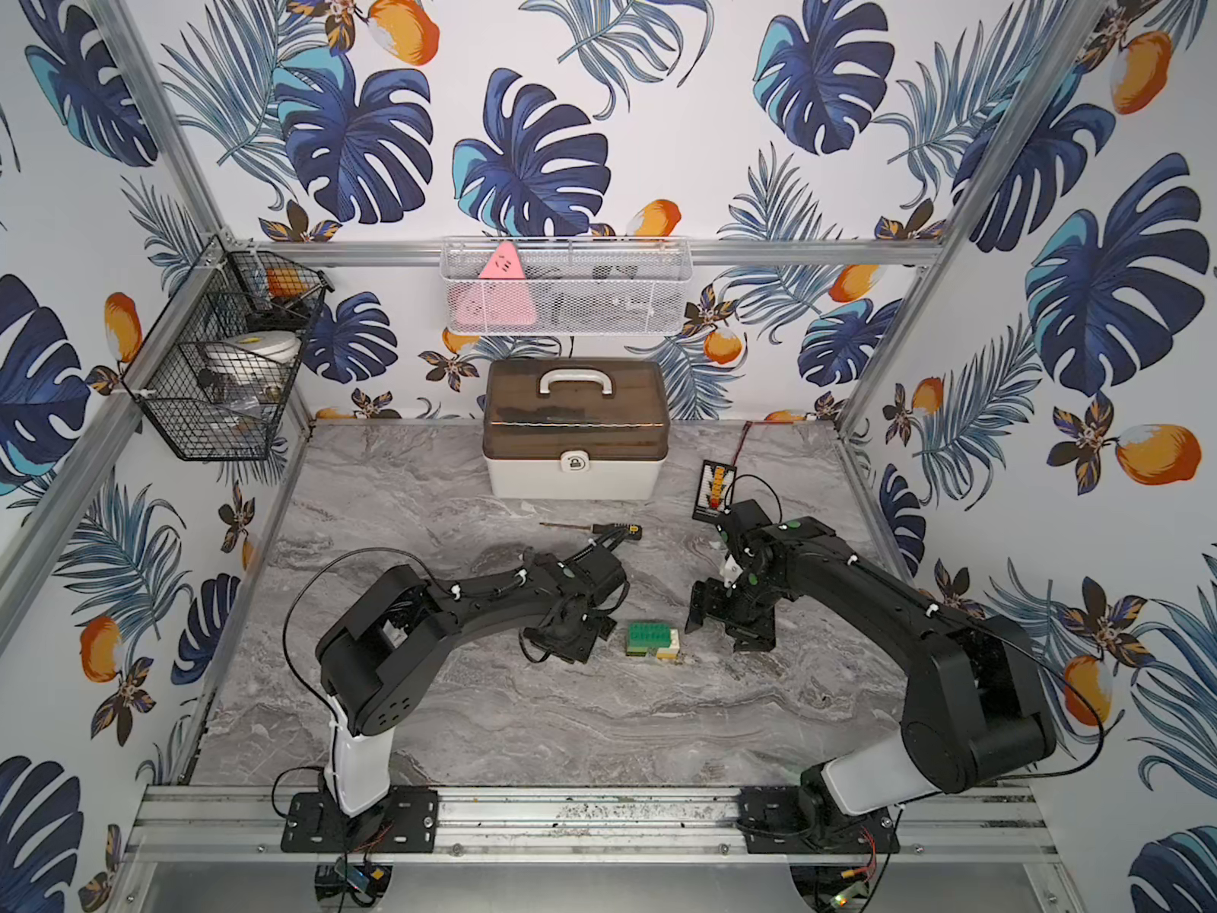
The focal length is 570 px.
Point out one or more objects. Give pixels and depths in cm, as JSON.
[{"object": "pink triangle sign", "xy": [500, 290], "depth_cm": 94.6}, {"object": "brown lid storage box", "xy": [553, 429], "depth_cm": 94.5}, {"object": "white wire shelf basket", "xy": [571, 286], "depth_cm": 95.4}, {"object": "black wire basket", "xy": [217, 378], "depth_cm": 95.6}, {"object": "white object in basket", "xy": [266, 350], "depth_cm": 81.6}]
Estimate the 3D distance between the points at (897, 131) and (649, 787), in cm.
100.2
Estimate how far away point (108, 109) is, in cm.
72.3
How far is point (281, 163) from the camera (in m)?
0.855
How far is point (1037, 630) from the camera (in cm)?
76.4
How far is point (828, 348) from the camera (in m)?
1.118
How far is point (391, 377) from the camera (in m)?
1.181
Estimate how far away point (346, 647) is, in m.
0.509
